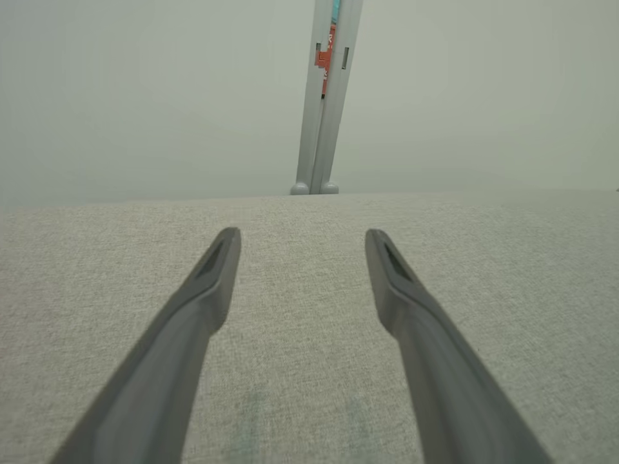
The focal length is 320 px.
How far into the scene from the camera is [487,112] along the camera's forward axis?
68.6cm

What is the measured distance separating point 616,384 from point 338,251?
0.618 ft

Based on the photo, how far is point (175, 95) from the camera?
50.6 centimetres

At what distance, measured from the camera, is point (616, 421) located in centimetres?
16.9

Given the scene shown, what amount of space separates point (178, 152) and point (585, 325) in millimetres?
588

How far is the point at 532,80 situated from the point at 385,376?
77.1 centimetres

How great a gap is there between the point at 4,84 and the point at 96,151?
15.5 centimetres

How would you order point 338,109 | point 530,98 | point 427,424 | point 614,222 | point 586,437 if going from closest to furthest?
point 427,424
point 586,437
point 614,222
point 338,109
point 530,98

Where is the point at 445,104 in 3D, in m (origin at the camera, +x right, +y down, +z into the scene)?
(0.279, -0.263, 0.649)

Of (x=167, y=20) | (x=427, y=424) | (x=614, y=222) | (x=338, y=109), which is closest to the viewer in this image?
(x=427, y=424)

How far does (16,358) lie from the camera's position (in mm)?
152

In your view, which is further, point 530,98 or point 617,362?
point 530,98

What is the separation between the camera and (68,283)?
0.647 ft

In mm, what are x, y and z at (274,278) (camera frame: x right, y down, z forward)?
(-25, 33, 224)

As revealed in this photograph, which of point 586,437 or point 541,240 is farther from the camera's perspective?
point 541,240

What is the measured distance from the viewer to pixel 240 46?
1.615ft

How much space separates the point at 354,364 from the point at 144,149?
534 millimetres

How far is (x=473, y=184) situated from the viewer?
79.7 cm

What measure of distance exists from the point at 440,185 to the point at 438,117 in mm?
172

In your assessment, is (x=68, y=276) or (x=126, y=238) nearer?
(x=68, y=276)

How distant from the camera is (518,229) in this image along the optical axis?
1.100 ft

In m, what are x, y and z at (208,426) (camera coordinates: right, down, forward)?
(-0.045, 0.088, 0.141)

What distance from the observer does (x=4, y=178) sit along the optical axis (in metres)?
0.503
